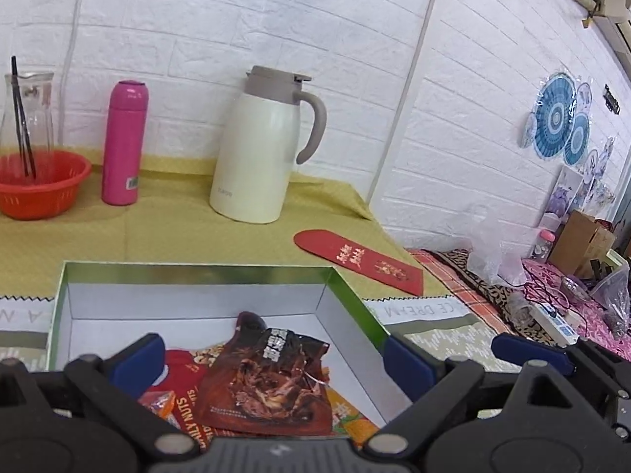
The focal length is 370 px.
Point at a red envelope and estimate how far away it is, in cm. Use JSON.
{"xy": [327, 244], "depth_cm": 60.3}
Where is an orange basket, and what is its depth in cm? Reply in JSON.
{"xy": [31, 200], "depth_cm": 40.8}
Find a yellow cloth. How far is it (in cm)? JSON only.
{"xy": [139, 231], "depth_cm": 49.4}
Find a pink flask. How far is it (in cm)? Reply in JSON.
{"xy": [128, 103], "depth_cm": 47.7}
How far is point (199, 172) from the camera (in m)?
0.65
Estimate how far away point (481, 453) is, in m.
0.05
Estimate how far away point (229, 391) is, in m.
0.27
